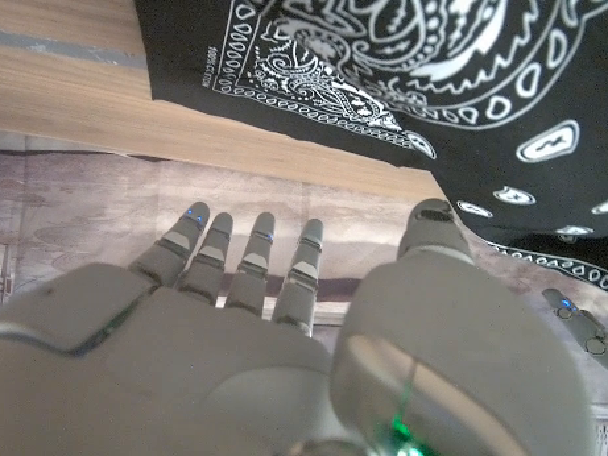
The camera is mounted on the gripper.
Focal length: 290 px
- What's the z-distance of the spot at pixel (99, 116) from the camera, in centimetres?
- 30.9 centimetres
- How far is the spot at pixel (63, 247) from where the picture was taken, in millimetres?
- 420 millimetres
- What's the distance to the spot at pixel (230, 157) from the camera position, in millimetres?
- 411 millimetres
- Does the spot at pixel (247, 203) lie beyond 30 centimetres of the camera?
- yes
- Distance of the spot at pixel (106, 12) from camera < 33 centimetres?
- yes
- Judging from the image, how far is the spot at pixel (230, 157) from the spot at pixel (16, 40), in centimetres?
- 24.5 centimetres
